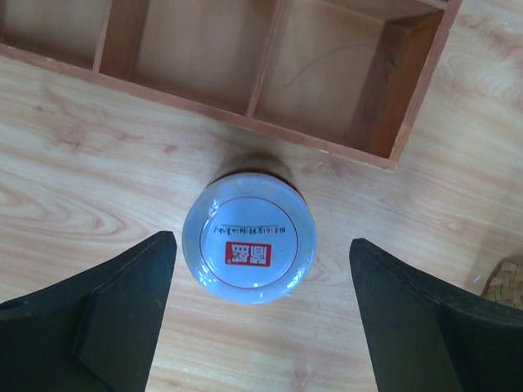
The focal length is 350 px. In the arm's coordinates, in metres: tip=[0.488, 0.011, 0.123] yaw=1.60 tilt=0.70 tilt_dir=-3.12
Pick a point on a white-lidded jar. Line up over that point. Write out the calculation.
White-lidded jar: at (249, 248)
Where the gripper would land: (261, 238)
Offset right in the image ≈ -0.006 m
Offset up in the image ≈ -0.005 m
Image right, in the arm's axes = (cos(yaw), sin(yaw)) = (cos(1.60), sin(1.60)) = (-0.029, 1.000)
Image up, in the arm's axes = (-sin(yaw), cos(yaw)) = (-1.000, -0.029)
Move = offset right × image right + offset up × image up = -0.006 × (-0.029, 1.000) + (-0.005) × (-1.000, -0.029) = (0.005, -0.006) m
Target = tip + move = (0.488, 0.011) + (0.005, -0.006) = (0.493, 0.005) m
Distance to move = √(0.005² + (-0.006)²) = 0.008 m
Lined up to begin with (within 0.02 m)? 0.008 < 0.02, so yes
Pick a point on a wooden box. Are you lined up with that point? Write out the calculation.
Wooden box: at (401, 82)
Where the gripper would land: (261, 238)
Offset right in the image ≈ 0.082 m
Offset up in the image ≈ 0.079 m
Image right, in the arm's axes = (cos(yaw), sin(yaw)) = (cos(1.60), sin(1.60)) = (-0.029, 1.000)
Image up, in the arm's axes = (-sin(yaw), cos(yaw)) = (-1.000, -0.029)
Move = offset right × image right + offset up × image up = 0.082 × (-0.029, 1.000) + 0.079 × (-1.000, -0.029) = (-0.081, 0.080) m
Target = tip + move = (0.488, 0.011) + (-0.081, 0.080) = (0.407, 0.091) m
Distance to move = √((-0.081)² + 0.080²) = 0.114 m
Lined up (within 0.02 m)? 0.114 ≥ 0.02, so no
